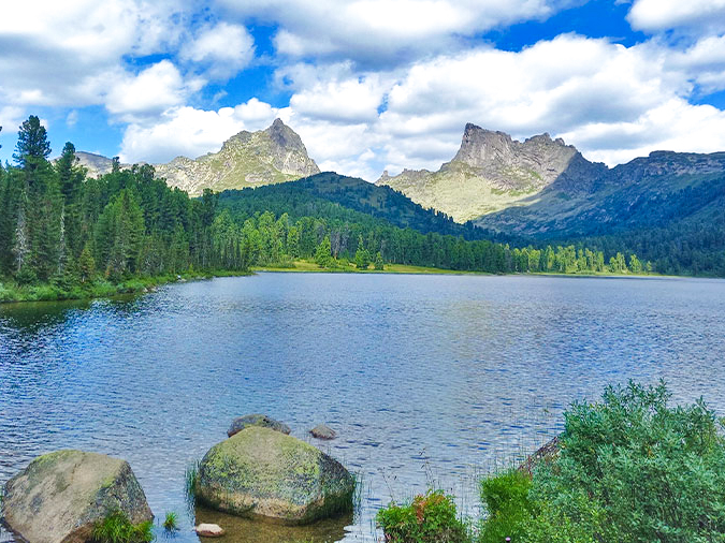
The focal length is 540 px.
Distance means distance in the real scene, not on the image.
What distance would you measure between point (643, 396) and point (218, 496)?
15161mm

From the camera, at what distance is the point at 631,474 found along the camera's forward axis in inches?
449

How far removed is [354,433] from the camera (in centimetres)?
3054

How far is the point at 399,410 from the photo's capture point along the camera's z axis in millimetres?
35282

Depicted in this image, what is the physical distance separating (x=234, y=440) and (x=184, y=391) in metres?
18.9

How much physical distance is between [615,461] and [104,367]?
144 ft

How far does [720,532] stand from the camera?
31.7 ft

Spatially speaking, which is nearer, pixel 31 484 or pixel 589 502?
pixel 589 502

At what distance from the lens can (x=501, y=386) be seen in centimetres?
4239

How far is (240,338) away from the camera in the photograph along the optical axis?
64.0 metres

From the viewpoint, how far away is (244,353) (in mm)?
54595

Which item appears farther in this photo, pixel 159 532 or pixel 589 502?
pixel 159 532

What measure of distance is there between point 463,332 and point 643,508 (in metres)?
63.0

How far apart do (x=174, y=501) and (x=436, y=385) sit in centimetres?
2507

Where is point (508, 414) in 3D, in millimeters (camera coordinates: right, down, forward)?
(9430, 9260, 34846)

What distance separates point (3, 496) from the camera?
1943cm

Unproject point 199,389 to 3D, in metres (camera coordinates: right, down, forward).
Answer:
(-11.93, 8.61, 39.78)

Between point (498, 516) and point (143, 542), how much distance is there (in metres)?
11.4

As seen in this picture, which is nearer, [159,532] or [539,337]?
[159,532]

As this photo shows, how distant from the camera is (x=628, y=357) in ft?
186

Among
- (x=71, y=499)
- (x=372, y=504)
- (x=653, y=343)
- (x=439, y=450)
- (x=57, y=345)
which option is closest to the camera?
(x=71, y=499)

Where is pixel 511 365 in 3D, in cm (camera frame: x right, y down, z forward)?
(1420, 895, 5135)

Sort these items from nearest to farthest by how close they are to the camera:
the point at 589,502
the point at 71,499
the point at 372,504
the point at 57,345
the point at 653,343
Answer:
the point at 589,502 → the point at 71,499 → the point at 372,504 → the point at 57,345 → the point at 653,343
